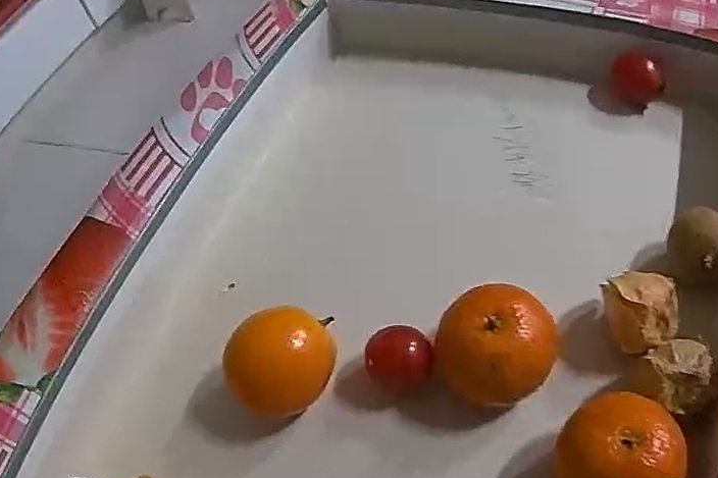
Of the two, the cherry tomato @ (400, 351) and the white tray @ (417, 149), which one is farther back?
the white tray

Am I right that the cherry tomato @ (400, 351) is wider than 1 centimetre?
yes

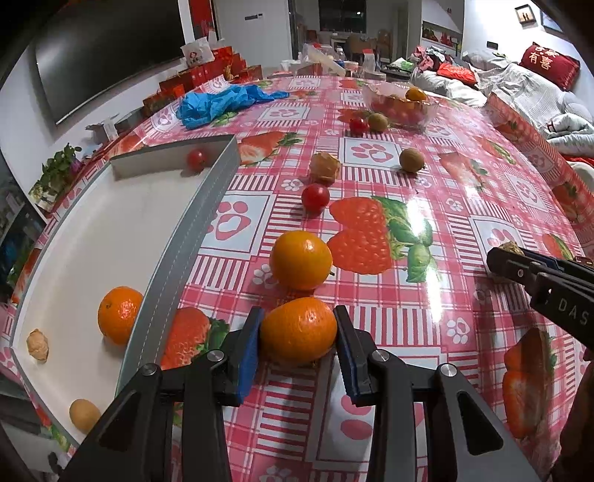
Of the two, the cherry tomato @ (316, 194) and the kiwi @ (376, 121), which one is farther back?
the kiwi

